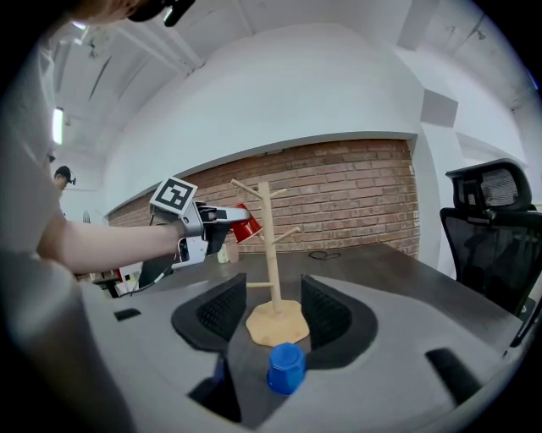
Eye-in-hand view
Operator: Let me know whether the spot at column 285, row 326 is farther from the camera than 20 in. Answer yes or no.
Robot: no
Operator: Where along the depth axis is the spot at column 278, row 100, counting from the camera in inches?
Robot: 26.3 in
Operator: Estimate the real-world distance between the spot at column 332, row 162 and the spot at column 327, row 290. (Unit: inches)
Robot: 32.8 in
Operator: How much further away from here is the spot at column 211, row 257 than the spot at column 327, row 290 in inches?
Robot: 30.0 in
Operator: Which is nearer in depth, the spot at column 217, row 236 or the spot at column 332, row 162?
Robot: the spot at column 217, row 236
